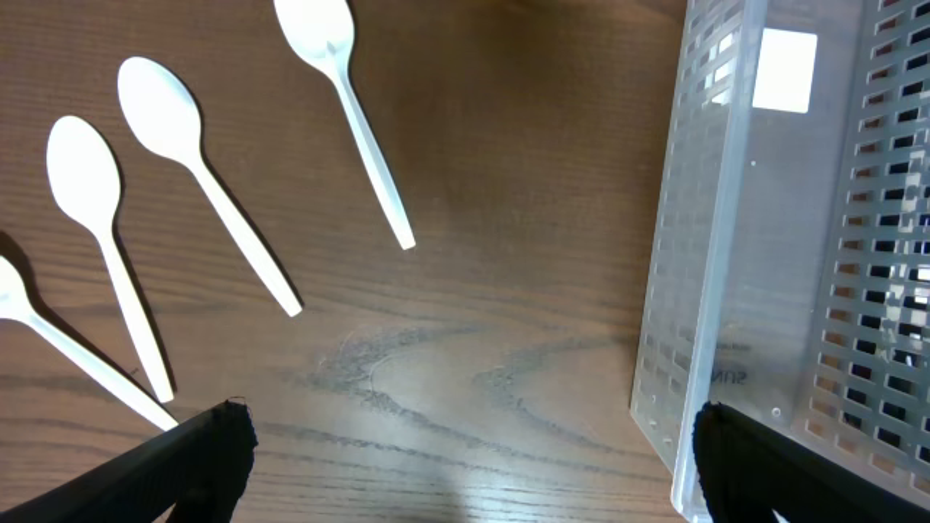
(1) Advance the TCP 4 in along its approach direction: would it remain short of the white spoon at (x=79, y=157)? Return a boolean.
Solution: true
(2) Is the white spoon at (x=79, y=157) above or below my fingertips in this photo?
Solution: The white spoon at (x=79, y=157) appears above the fingertips in the photo.
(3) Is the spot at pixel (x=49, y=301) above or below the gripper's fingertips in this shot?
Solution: In the shot, the spot at pixel (x=49, y=301) is above the gripper's fingertips.
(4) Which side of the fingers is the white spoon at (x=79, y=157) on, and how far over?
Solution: 0.217 m left or so.
